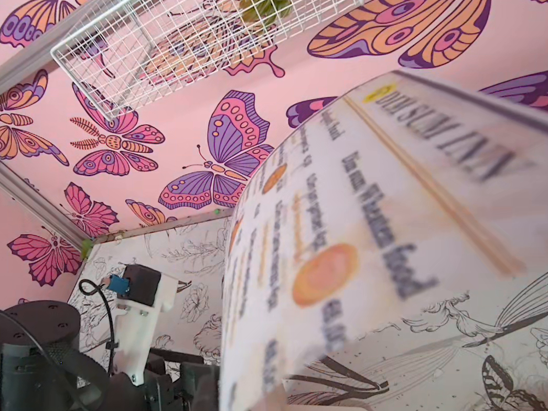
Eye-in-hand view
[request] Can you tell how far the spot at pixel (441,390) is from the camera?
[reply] About 399 mm.
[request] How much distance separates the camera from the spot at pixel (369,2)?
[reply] About 433 mm.
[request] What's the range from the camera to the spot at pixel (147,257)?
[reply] About 711 mm.
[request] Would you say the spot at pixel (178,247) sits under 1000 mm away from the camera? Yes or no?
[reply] Yes.
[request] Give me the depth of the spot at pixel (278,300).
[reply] About 78 mm.
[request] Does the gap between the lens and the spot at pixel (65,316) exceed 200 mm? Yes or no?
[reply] Yes.
